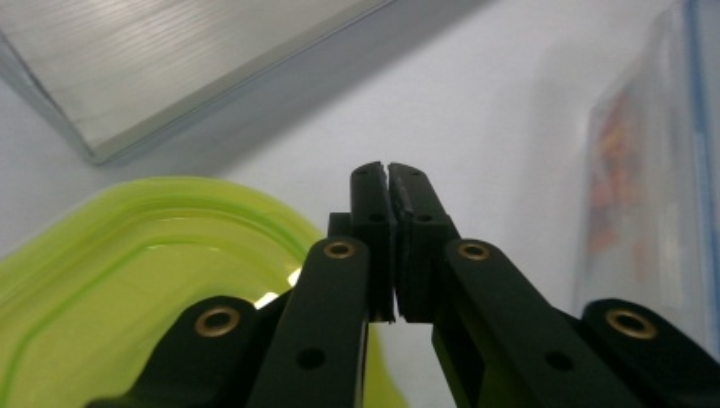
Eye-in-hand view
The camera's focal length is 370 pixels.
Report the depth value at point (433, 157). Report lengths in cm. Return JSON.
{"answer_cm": 19.4}
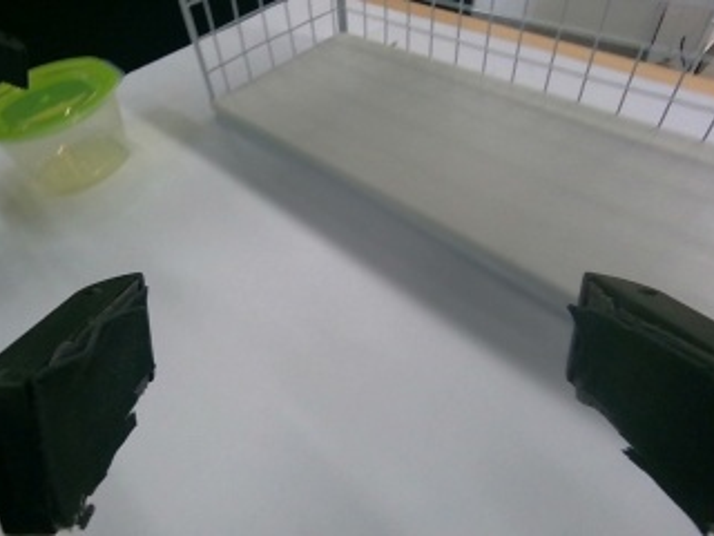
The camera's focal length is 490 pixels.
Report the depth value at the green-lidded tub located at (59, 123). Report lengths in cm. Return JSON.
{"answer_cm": 30.3}
